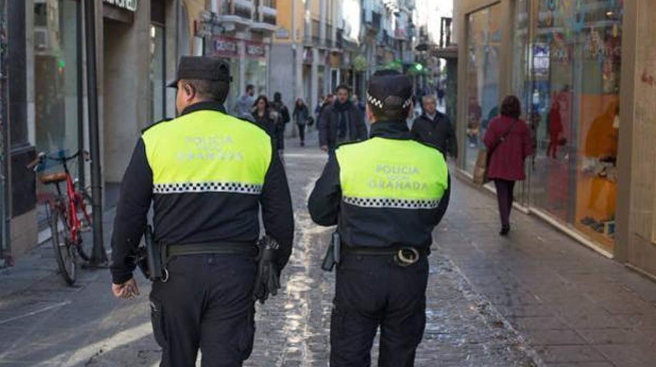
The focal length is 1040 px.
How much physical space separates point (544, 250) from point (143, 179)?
7.45m

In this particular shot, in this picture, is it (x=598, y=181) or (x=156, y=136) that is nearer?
(x=156, y=136)

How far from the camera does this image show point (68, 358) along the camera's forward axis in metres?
6.50

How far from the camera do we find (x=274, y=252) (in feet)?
14.8

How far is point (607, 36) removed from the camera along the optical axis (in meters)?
10.8

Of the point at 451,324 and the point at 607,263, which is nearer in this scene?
the point at 451,324

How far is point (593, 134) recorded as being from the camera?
11254mm

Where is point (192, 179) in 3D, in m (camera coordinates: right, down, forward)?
(-0.56, -0.02, 4.32)

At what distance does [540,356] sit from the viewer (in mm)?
6638

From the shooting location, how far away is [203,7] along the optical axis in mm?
23928

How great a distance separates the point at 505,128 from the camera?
12.0 meters

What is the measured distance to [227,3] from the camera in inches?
1155

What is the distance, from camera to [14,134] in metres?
10.2

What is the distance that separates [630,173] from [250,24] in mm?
22789

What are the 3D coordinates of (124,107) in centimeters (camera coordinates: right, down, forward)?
(-330, -124, 1699)

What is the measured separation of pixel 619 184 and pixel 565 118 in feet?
8.53

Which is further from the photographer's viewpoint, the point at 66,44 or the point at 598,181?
the point at 66,44

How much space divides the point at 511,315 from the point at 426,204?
11.0ft

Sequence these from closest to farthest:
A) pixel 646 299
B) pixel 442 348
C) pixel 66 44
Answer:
pixel 442 348 < pixel 646 299 < pixel 66 44

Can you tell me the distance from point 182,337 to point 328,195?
36.6 inches

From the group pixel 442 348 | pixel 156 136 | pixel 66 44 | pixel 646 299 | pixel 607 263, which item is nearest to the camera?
pixel 156 136

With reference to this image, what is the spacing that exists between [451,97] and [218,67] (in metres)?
23.9

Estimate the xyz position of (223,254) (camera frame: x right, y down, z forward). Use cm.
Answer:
(-43, 30, 432)
